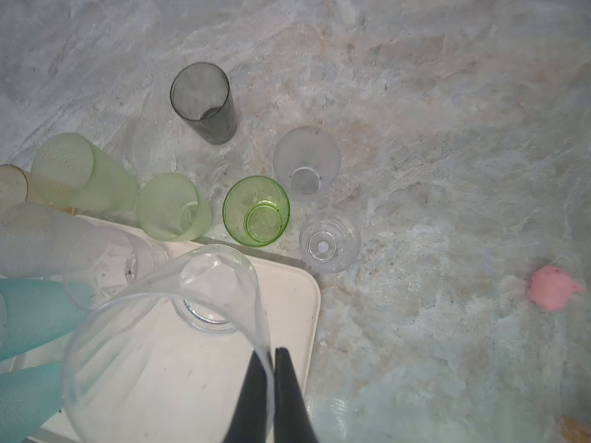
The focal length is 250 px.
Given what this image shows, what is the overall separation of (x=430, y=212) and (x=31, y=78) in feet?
2.185

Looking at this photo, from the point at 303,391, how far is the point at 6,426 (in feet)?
1.008

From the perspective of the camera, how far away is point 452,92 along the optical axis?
375 mm

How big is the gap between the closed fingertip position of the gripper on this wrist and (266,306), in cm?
23.4

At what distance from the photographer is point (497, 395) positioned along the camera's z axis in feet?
1.023

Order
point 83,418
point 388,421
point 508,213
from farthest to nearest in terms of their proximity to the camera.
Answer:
1. point 508,213
2. point 388,421
3. point 83,418

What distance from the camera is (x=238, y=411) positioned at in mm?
63

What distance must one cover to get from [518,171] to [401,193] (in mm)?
149

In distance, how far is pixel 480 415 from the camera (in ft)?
1.011

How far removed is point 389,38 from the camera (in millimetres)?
390

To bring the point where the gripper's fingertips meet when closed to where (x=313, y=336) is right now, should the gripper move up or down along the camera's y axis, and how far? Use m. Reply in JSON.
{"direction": "down", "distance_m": 0.080}

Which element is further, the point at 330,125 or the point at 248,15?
the point at 248,15

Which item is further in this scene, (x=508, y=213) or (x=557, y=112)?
(x=557, y=112)

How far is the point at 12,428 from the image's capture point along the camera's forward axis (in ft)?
0.731

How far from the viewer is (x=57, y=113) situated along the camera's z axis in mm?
369

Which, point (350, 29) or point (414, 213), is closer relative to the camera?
point (414, 213)

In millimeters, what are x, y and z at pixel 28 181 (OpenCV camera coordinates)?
(-329, -47, 271)

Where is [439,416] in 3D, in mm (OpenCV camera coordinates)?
(164, 211, 307)

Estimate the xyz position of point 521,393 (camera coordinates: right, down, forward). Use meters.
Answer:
(0.253, 0.183, 0.313)

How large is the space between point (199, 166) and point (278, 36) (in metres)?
0.231

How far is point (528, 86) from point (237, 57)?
0.414 m

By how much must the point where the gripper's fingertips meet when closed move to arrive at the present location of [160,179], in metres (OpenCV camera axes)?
(-0.146, -0.096, 0.179)

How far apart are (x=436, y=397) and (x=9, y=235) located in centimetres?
50.5

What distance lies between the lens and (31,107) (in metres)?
0.370

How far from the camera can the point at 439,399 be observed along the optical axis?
31.0 centimetres

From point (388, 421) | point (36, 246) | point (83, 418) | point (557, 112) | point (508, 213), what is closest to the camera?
point (83, 418)

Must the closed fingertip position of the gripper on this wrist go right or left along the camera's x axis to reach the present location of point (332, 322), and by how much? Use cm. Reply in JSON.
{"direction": "right", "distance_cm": 5.5}
